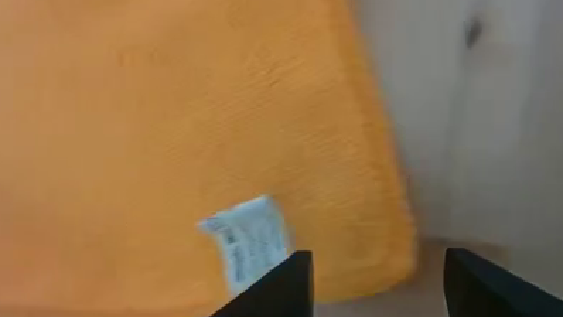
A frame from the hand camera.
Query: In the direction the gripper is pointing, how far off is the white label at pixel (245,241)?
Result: 1.5 centimeters
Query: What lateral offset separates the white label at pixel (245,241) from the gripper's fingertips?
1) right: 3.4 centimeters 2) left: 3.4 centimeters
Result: 2
